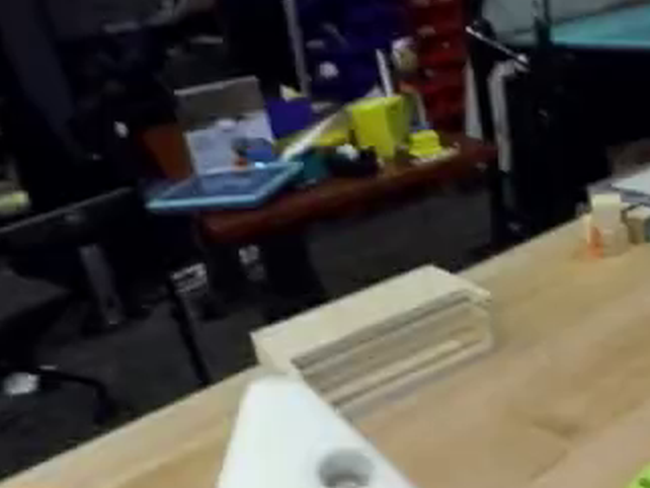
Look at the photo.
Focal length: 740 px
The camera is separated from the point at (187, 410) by 0.7 meters.
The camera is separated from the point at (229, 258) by 3.0 meters.
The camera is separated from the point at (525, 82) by 2.2 meters.
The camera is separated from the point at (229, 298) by 3.1 meters.
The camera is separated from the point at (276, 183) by 1.7 meters.
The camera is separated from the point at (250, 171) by 1.8 meters.
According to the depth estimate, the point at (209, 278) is 3.1 meters from the camera.
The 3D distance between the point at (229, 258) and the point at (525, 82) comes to 1.4 meters.
